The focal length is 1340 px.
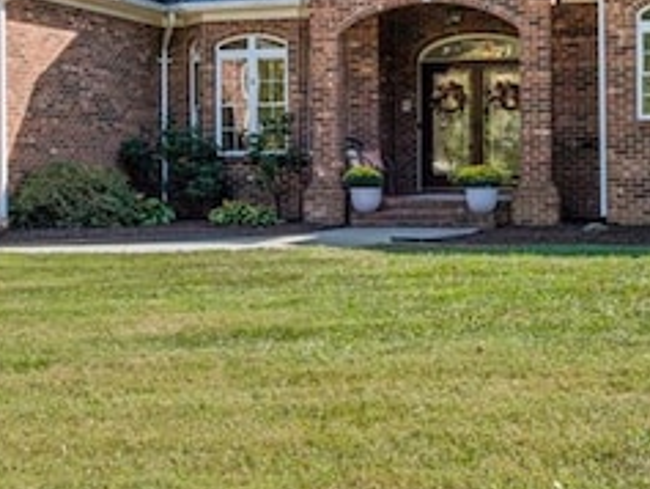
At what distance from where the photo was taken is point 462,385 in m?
7.36

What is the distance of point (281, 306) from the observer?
10.2 m

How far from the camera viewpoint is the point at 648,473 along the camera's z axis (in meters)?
5.73

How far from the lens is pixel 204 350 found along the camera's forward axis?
28.2ft

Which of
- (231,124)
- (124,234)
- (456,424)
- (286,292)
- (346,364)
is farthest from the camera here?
(231,124)

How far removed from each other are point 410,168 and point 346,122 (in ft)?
8.22

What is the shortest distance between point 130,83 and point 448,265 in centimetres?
1018

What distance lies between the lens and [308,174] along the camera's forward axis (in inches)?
797

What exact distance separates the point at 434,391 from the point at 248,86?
1414 centimetres

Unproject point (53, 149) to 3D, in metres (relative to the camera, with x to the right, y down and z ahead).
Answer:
(-3.96, -1.38, 19.50)

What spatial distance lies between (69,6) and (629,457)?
15541 mm

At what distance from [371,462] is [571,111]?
45.7 feet

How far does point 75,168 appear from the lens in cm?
1920

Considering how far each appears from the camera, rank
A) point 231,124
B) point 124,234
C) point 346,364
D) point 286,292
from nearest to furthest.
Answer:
point 346,364 < point 286,292 < point 124,234 < point 231,124

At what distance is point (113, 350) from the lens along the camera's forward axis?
870cm

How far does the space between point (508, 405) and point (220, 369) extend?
6.21ft

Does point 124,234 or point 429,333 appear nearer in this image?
point 429,333

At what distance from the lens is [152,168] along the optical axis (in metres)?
21.0

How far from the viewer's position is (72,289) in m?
11.6

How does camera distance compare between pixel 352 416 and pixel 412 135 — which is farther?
pixel 412 135

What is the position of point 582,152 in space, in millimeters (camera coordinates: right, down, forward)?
(3668, -1314, 19123)

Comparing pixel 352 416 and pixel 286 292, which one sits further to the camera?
pixel 286 292

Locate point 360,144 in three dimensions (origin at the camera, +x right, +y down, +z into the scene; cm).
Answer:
(52, -148, 1973)
